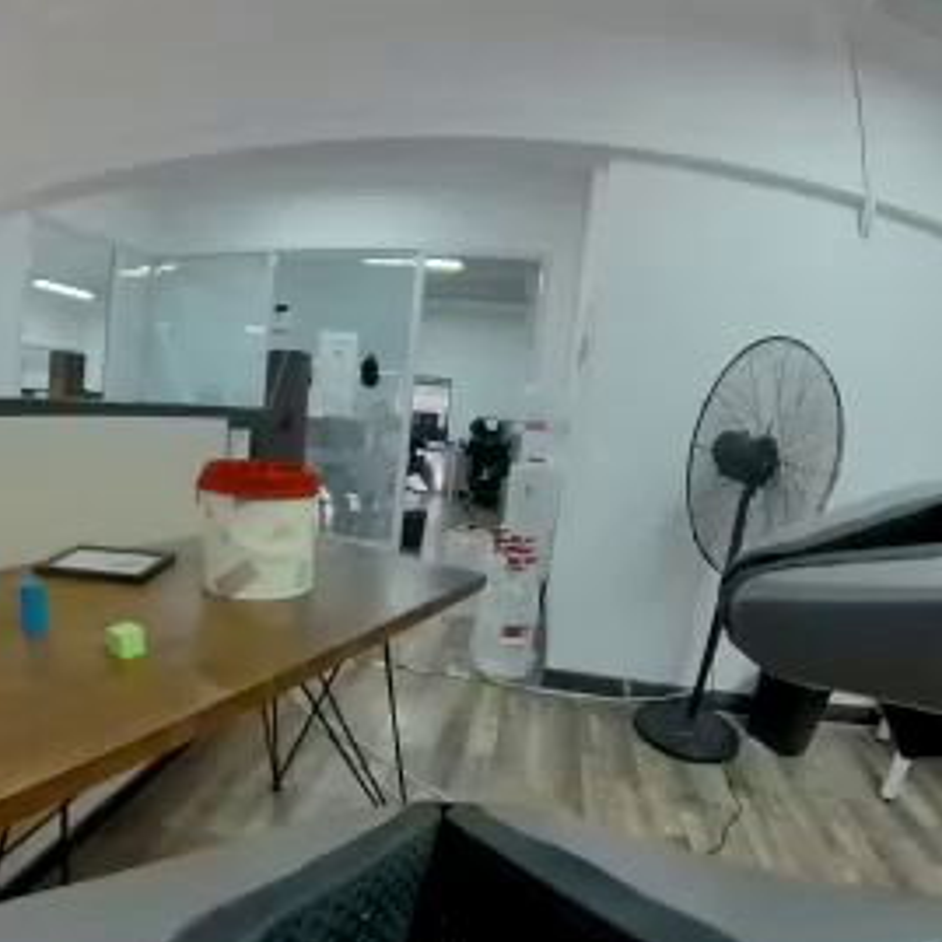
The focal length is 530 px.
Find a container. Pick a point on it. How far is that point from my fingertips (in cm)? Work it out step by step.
Where the fingertips would meet: at (480, 790), depth ≈ 11.0 cm
Container: at (257, 513), depth ≈ 74.1 cm
Ahead = object depth − fingertip depth = 74.1 − 11.0 = 63.1 cm
Right of the fingertips ≈ -27.9 cm
Down from the fingertips ≈ -10.3 cm
Straight-line distance = √(ahead² + right² + down²) = √(63.1² + (-27.9)² + (-10.3)²) = 69.8 cm
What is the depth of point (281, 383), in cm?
212.2
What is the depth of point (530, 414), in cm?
307.5
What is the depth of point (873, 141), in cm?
142.2
